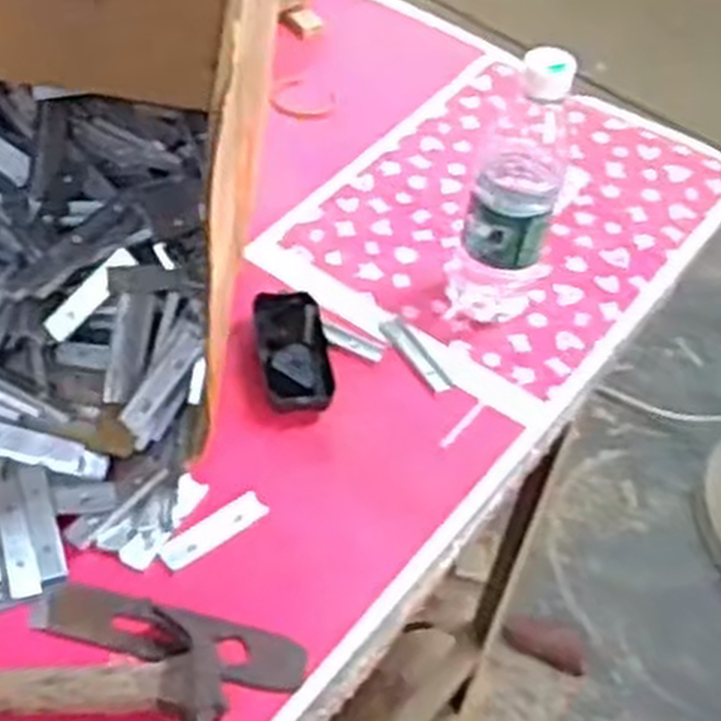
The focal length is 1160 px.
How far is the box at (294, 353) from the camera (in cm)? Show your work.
Edges: (283, 291), (302, 415)
Actual size ≈ 9.5 cm
Apparent size = √((302 - 283)² + (415 - 291)²) = 125 px
Distance from the camera = focal length × actual size / apparent size = 1160 × 9.5 / 125 = 88.2 cm
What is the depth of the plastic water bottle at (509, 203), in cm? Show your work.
Edges: (555, 47), (474, 322)
Actual size ≈ 21.2 cm
Apparent size = √((555 - 474)² + (322 - 47)²) = 287 px
Distance from the camera = focal length × actual size / apparent size = 1160 × 21.2 / 287 = 85.7 cm
